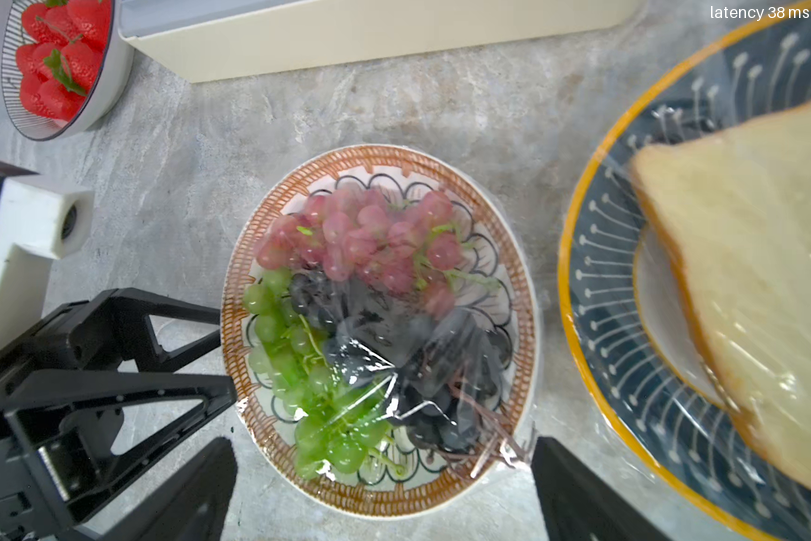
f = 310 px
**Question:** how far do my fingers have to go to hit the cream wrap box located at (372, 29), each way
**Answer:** Left 13 millimetres, up 130 millimetres and forward 185 millimetres

